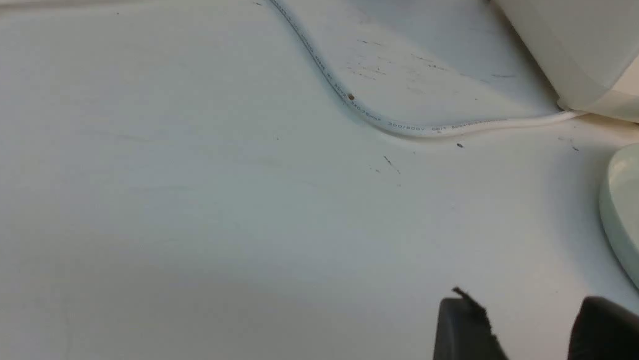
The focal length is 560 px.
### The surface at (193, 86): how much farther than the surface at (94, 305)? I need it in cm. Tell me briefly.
Just about 9.8 cm.

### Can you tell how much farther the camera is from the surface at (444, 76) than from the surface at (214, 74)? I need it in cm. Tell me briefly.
Roughly 9.5 cm farther from the camera.

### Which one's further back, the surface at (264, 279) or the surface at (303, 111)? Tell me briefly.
It's the surface at (303, 111).

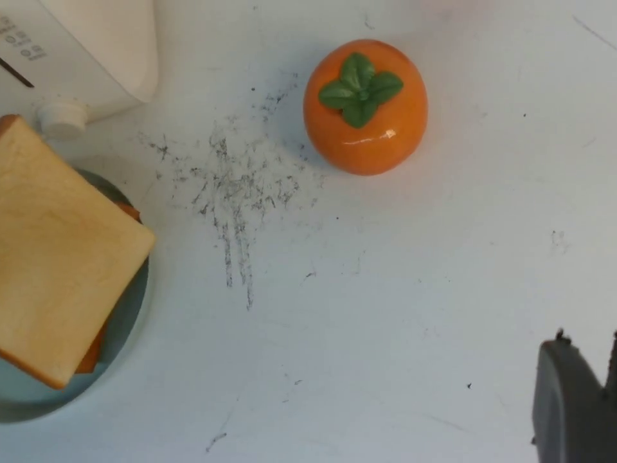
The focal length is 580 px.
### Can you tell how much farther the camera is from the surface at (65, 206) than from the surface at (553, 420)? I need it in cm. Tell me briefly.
Roughly 27.8 cm farther from the camera.

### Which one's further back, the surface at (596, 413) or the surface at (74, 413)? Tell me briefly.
It's the surface at (74, 413).

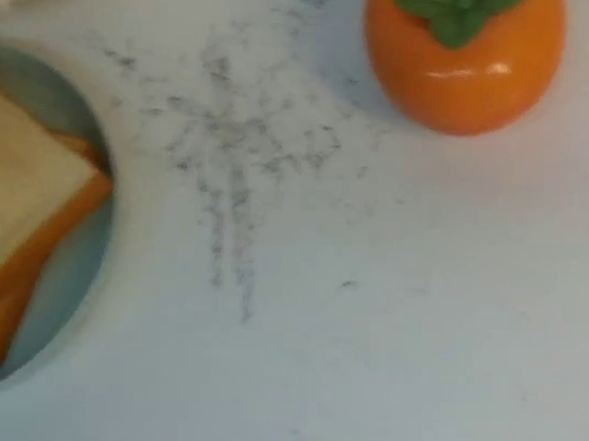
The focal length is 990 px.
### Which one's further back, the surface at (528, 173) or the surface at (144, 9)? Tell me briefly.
It's the surface at (144, 9).

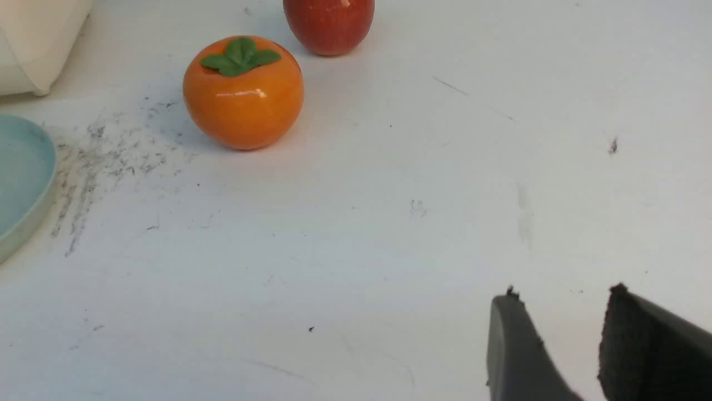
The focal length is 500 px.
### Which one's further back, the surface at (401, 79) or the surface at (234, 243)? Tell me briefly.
It's the surface at (401, 79).

